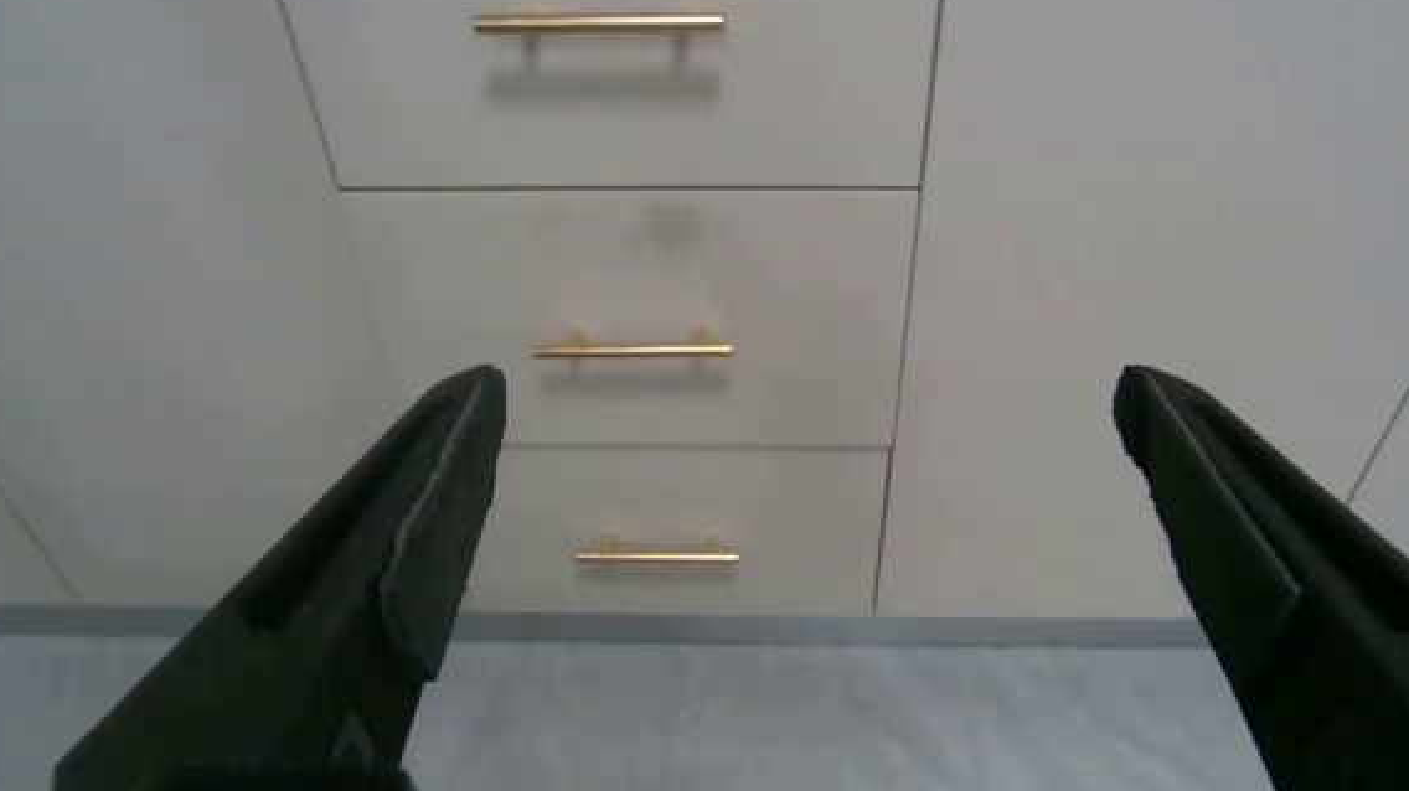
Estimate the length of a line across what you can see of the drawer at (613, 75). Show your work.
True span: about 40.1 cm
Edges: (308, 75), (928, 75)
Span in pixels = 928 - 308 = 620 px
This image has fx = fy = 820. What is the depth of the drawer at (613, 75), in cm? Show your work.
Distance = focal length * true span / span in pixels = 820 * 40.1 / 620 = 53.0 cm
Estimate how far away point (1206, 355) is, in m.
0.633
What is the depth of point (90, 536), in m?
0.828
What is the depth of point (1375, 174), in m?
0.542
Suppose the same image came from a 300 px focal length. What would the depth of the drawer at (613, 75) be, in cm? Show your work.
Distance = focal length * true span / span in pixels = 300 * 40.1 / 620 = 19.4 cm
